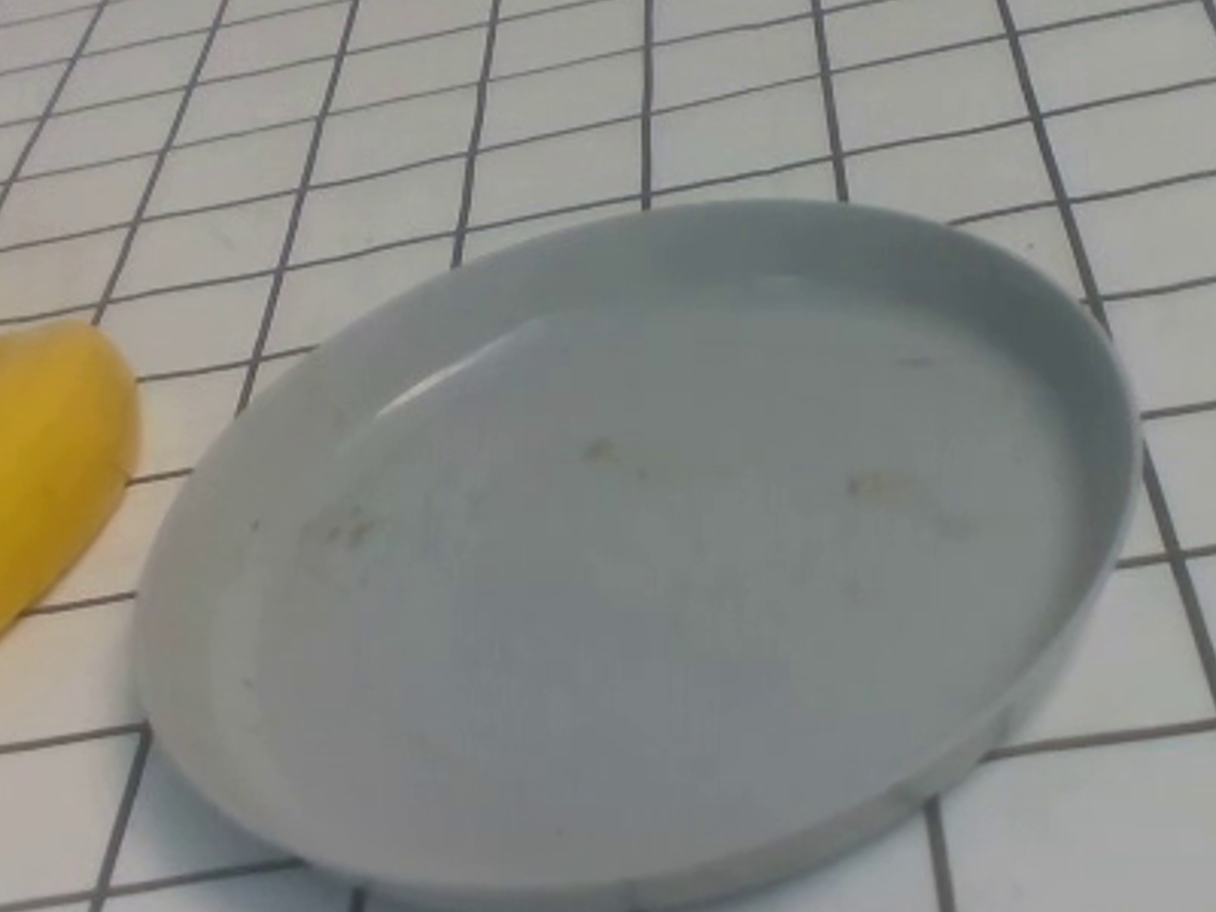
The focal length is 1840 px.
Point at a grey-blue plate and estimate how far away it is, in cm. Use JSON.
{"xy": [664, 545], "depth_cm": 35.9}
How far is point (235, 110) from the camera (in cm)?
55.2
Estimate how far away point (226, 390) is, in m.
0.440
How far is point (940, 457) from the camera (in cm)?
35.9
